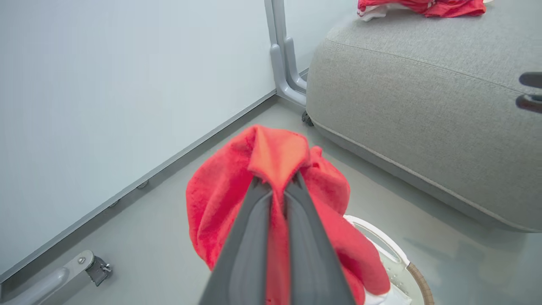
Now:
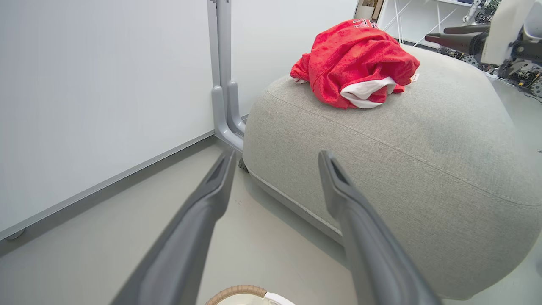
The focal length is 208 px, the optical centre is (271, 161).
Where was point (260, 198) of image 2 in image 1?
[325, 148]
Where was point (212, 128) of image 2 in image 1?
[274, 88]
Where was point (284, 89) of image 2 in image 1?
[345, 32]
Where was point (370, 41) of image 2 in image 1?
out of view
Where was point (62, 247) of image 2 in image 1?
[173, 195]
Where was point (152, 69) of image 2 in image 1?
[218, 38]
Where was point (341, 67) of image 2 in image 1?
out of view
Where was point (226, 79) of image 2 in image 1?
[282, 36]
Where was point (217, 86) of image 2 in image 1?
[275, 45]
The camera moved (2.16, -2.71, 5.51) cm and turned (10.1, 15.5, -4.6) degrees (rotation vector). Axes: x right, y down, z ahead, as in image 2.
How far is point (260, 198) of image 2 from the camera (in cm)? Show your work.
In image 1: (325, 148)
Lens distortion: small
Without the rotation = (325, 148) rotated by (-10.1, -15.5, 4.6) degrees = (267, 187)
Shift in y = 187 - 198 = -11 px
Pixels from centre = 187 - 161 = 26 px
Depth = (focal length · move down - pixels from centre · move ahead) / shift = (208 · (-2.71) - 26 · 5.51) / (-11) = (-563.68 - 143.26) / (-11) = -706.94 / (-11) = 64.3 cm
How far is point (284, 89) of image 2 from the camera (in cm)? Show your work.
In image 1: (345, 32)
Lens distortion: small
Without the rotation = (345, 32) rotated by (-10.1, -15.5, 4.6) degrees = (290, 87)
Shift in x = 290 - 284 = 6 px, too small to triangulate
Depth by eye ≈ 46.3 cm
